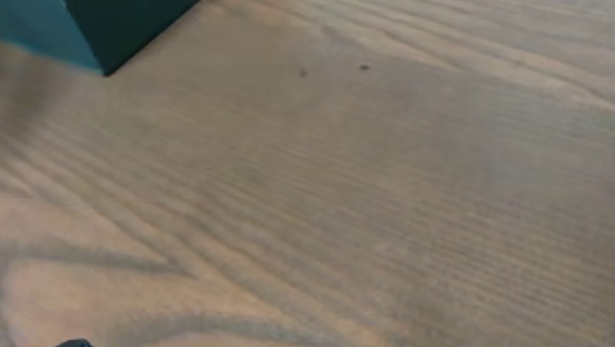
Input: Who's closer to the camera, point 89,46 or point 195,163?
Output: Point 195,163.
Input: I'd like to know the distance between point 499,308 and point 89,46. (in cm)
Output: About 29.6 centimeters.
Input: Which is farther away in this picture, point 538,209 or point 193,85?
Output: Point 193,85.
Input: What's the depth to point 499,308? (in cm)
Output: About 23.1 centimeters.
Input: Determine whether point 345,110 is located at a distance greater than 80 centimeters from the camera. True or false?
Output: False.
